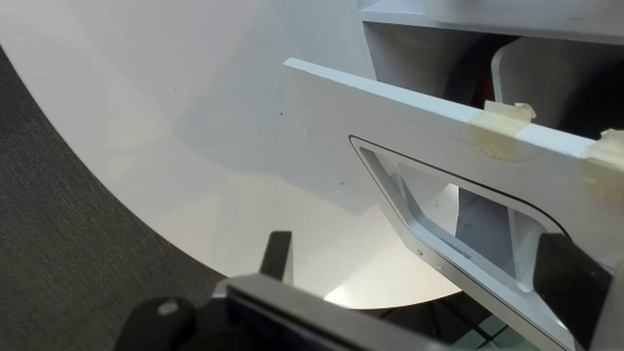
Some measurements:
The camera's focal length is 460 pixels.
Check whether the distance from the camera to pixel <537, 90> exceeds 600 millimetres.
no
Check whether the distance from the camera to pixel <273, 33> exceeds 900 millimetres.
no
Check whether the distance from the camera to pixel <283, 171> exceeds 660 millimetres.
no
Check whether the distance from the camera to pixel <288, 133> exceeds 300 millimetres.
yes
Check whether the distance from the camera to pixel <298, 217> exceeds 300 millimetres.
yes
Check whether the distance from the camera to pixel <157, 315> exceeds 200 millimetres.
no
